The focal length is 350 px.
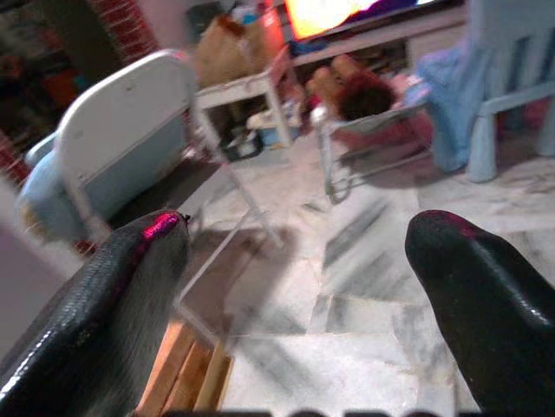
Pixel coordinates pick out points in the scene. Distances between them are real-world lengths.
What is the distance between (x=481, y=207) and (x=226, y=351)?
0.905m

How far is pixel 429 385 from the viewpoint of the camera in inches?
30.81

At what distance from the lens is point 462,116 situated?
44.94 inches

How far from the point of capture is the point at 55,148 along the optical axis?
68.6 cm

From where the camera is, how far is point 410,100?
1235 mm

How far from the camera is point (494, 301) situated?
0.067 m

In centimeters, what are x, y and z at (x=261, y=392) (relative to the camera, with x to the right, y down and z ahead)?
(-4.2, 46.3, 89.6)

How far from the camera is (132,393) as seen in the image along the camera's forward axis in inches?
2.78

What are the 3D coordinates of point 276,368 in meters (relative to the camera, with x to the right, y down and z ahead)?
(-0.005, 0.418, 0.928)

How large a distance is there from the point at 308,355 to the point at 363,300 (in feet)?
0.720

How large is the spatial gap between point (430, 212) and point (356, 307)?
95.0 centimetres

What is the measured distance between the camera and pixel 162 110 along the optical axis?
34.79 inches

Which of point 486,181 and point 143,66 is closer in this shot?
point 143,66

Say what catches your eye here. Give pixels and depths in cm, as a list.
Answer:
- white folding chair (131, 140): 83.2 cm

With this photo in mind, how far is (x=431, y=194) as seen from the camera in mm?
1238

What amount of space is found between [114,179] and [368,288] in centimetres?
74.8

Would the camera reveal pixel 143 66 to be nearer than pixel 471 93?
Yes

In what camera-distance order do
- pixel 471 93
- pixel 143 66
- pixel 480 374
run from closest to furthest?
pixel 480 374
pixel 143 66
pixel 471 93
